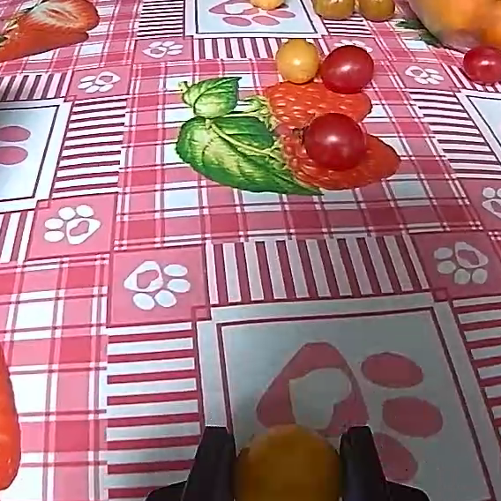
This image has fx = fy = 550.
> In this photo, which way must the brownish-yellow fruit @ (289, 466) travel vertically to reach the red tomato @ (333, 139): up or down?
up
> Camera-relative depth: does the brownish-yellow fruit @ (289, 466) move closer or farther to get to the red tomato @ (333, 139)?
farther
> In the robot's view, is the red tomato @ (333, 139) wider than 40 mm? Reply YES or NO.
NO
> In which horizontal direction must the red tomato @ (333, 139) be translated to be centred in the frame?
left
